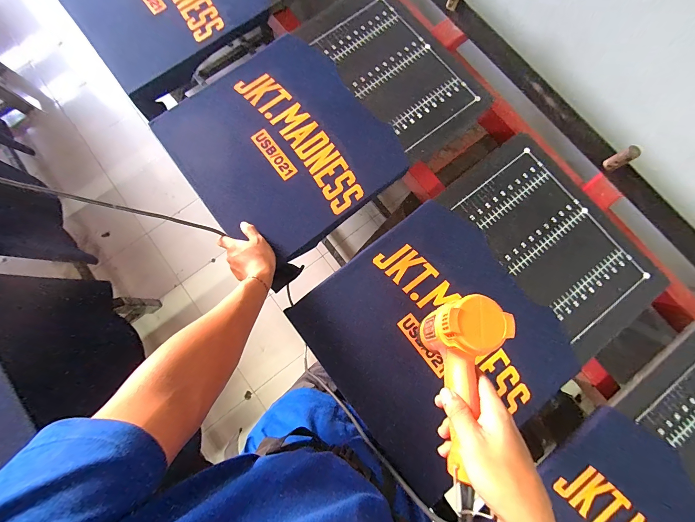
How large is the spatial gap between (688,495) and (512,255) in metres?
0.485

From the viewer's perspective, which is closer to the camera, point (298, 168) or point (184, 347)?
point (184, 347)

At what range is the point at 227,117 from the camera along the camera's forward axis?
1.987 feet

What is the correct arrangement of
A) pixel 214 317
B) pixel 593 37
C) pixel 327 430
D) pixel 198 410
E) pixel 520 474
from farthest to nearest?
pixel 593 37 > pixel 327 430 > pixel 214 317 > pixel 198 410 > pixel 520 474

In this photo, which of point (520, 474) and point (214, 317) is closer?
point (520, 474)

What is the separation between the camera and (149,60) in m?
0.644

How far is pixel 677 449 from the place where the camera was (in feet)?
1.666

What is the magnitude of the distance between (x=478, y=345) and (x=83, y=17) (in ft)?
3.382

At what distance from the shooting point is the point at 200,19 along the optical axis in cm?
65.3

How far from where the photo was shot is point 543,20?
657 mm

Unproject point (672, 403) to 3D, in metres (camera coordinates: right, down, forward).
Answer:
(0.570, 0.251, 0.520)

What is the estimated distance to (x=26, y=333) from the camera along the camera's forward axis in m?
0.785

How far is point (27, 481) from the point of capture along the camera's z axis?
191 mm

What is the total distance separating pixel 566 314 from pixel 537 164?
0.298 m

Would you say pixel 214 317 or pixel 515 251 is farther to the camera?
pixel 515 251

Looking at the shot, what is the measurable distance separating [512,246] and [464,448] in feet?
1.325

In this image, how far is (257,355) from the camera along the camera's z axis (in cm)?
135.0

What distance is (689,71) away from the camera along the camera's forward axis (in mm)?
545

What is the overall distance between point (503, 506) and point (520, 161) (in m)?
0.576

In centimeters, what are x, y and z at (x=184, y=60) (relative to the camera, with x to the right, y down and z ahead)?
(-35.9, -44.0, 65.1)

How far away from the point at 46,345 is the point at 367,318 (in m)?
0.953

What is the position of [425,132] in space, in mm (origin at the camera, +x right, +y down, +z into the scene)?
(160, -264, 608)

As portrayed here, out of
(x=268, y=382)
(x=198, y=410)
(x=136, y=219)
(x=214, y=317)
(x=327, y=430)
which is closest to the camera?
(x=198, y=410)
